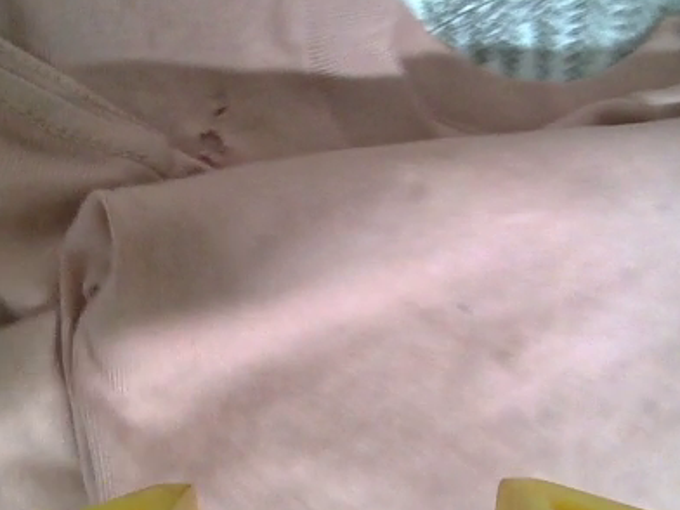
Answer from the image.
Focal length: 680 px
1. Give me the range from the camera to the surface at x=677, y=89.
0.205 m.
2. The surface at x=321, y=122 — depth?
0.155 m.
3. If I'm looking through this camera, how far away is the surface at x=49, y=130?
0.120 m.
4. Identify whichever of the surface at x=561, y=89 and the surface at x=380, y=188 lies farther from the camera.
The surface at x=561, y=89.
